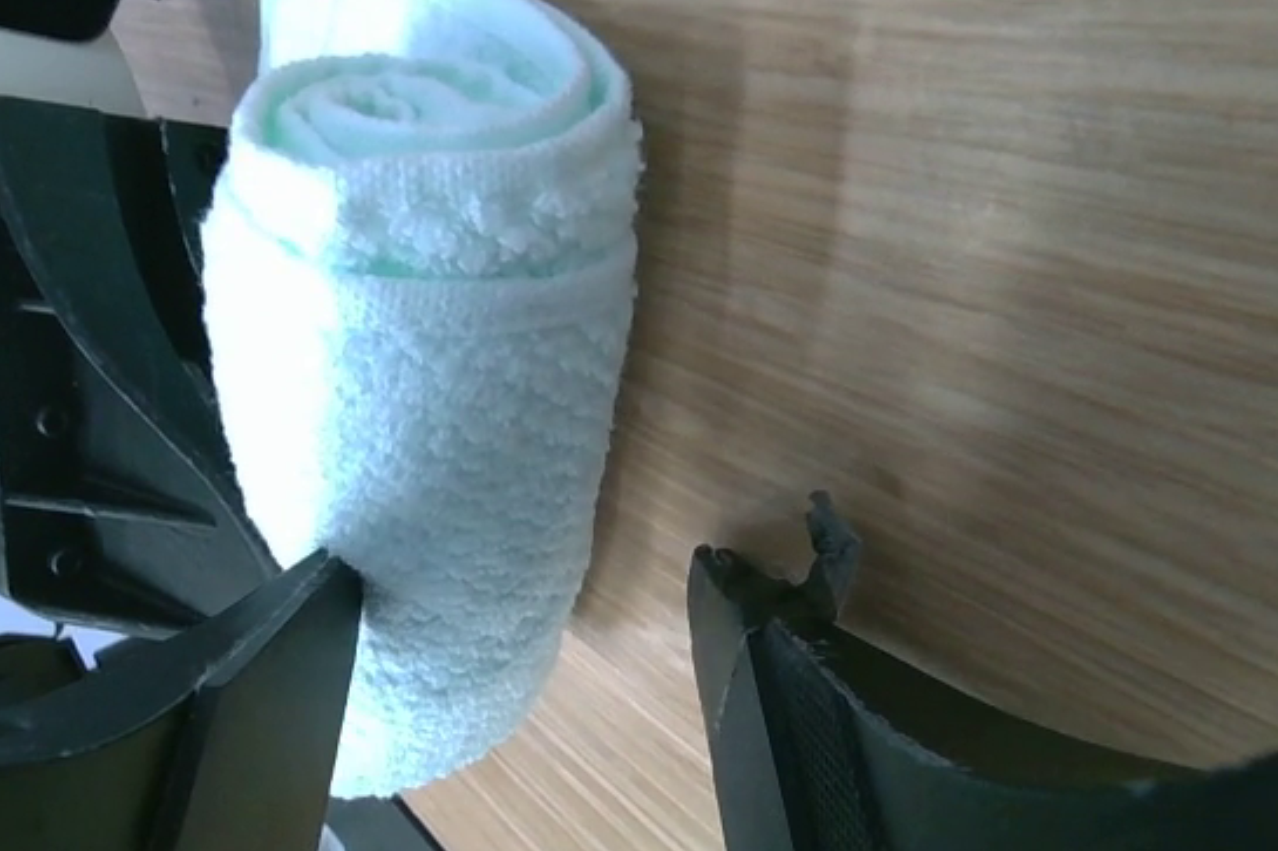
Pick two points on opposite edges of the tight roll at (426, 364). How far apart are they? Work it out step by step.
True span ≈ 5.9 cm
Edge pixels: (208, 325), (616, 398)
Span in the image = sqrt((616 - 208)^2 + (398 - 325)^2) = 414 px
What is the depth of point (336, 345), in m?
0.114
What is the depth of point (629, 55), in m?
0.125
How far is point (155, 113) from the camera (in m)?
0.289
